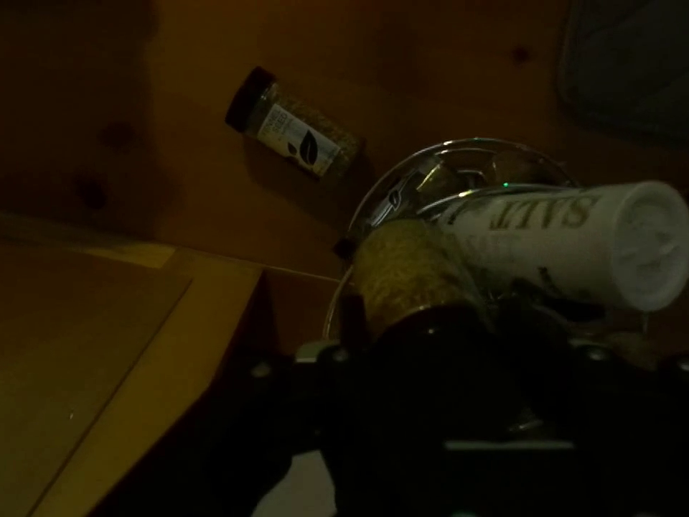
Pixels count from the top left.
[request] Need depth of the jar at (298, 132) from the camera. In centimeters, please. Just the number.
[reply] 34.9
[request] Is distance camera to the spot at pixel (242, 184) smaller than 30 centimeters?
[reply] No.
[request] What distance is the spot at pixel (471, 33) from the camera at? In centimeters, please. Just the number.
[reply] 35.7
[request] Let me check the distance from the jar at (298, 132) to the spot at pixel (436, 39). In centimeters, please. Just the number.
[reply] 11.5
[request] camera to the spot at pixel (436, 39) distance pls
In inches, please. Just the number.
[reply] 14.2
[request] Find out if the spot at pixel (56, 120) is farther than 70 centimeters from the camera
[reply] No.
